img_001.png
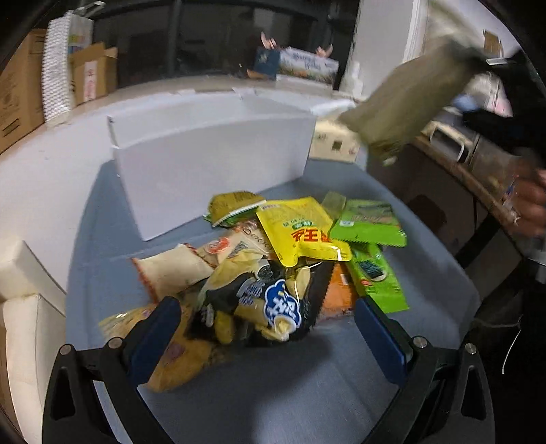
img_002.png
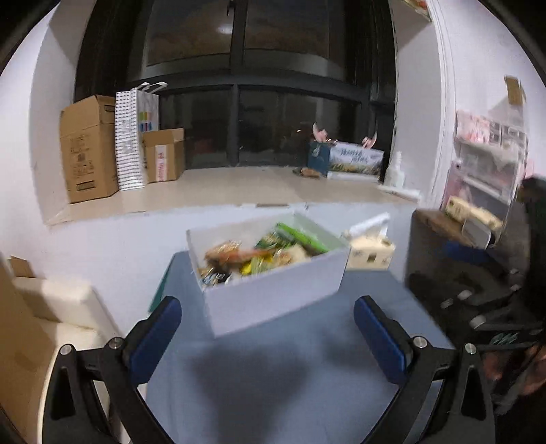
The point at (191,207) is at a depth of 515mm.
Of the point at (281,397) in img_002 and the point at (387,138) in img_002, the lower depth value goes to the point at (281,397) in img_002.
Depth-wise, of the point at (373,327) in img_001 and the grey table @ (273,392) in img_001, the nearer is the point at (373,327) in img_001.
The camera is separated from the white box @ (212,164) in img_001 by 217mm.
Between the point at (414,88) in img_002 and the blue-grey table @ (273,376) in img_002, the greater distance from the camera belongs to the point at (414,88) in img_002.
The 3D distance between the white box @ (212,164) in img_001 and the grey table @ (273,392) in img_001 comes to 230mm.
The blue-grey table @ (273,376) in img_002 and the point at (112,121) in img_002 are 897mm apart.
